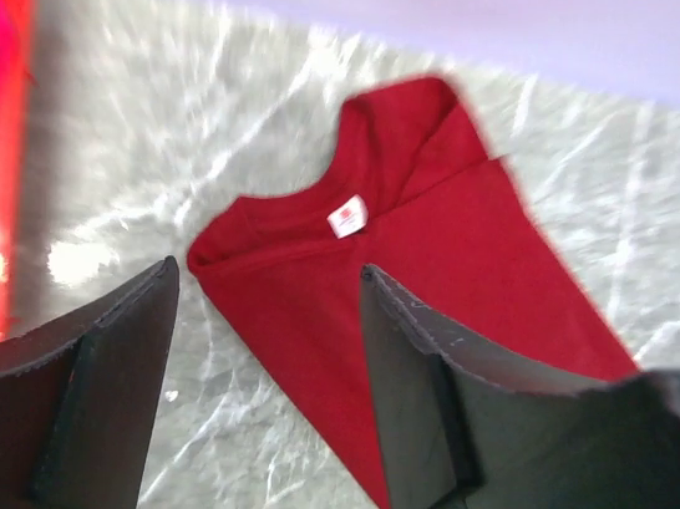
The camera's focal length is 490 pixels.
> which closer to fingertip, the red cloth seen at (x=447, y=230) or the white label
the white label
